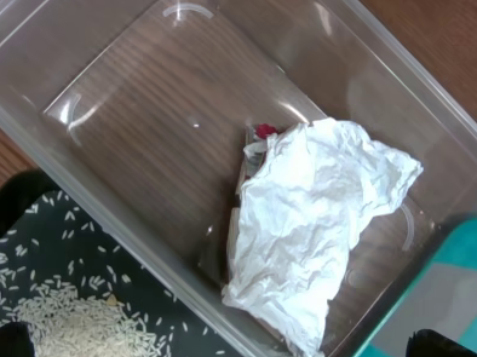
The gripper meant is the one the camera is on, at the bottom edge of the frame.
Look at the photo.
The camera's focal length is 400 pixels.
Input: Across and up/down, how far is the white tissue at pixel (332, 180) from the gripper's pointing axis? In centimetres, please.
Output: right 7.8, then down 3.3
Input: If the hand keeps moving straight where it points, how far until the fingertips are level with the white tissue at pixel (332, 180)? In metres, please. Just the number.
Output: 0.185
